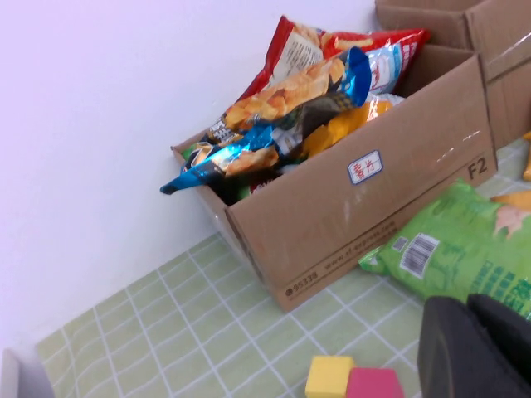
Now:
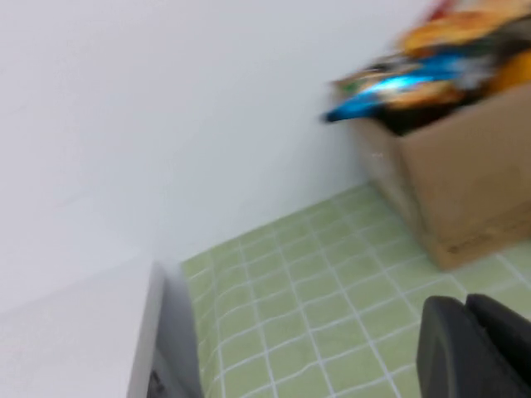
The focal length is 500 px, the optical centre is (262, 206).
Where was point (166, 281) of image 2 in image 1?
[21, 369]
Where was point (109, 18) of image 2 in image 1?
out of view
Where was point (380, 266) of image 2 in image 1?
[233, 315]
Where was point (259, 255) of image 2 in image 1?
[118, 323]
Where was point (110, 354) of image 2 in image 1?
out of view
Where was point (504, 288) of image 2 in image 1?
[336, 319]
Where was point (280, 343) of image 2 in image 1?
out of view
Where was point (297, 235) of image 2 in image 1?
[154, 296]
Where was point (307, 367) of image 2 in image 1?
out of view
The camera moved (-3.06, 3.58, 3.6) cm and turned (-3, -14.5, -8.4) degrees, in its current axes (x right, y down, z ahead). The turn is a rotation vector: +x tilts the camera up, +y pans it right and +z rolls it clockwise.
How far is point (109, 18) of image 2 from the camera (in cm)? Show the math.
Same point in image 1: out of view, so can't triangulate
Depth ≈ 57.4 cm
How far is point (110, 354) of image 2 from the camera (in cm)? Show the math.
Same point in image 1: out of view, so can't triangulate
Depth ≈ 57.8 cm
